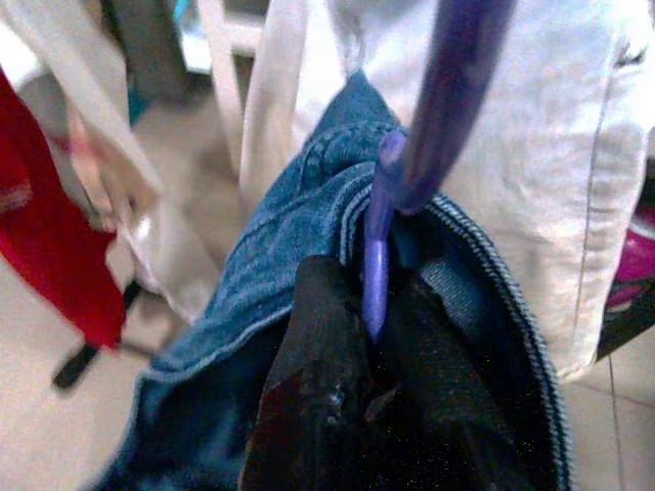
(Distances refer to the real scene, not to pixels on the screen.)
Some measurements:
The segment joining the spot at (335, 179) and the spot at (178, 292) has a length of 50.7 cm.
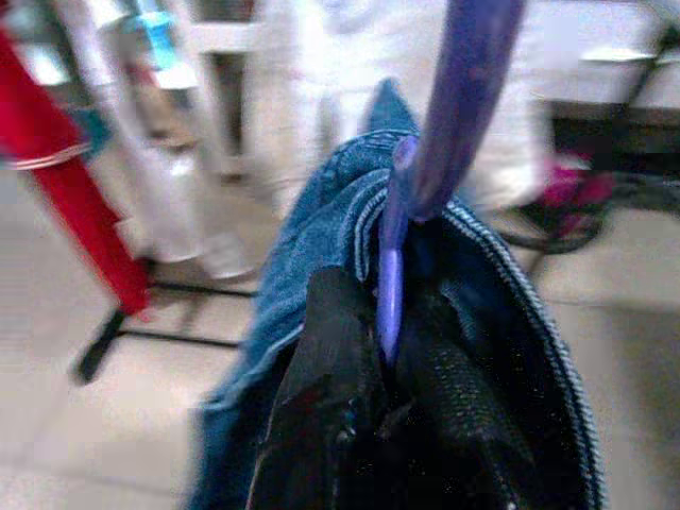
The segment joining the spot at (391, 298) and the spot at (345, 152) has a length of 6.1 cm.
